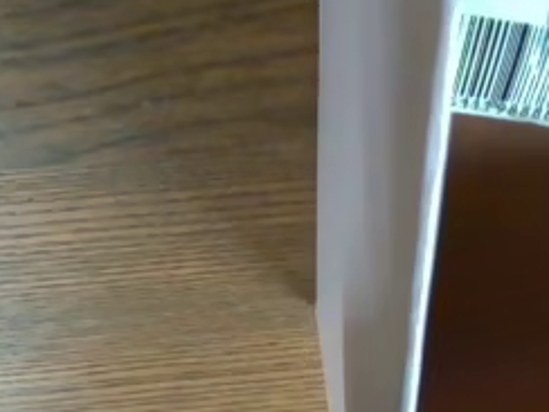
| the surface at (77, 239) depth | 16.1 centimeters |
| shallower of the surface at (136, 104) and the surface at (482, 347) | The surface at (136, 104) |
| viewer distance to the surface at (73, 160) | 15.2 centimeters |
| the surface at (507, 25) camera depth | 10.5 centimeters |
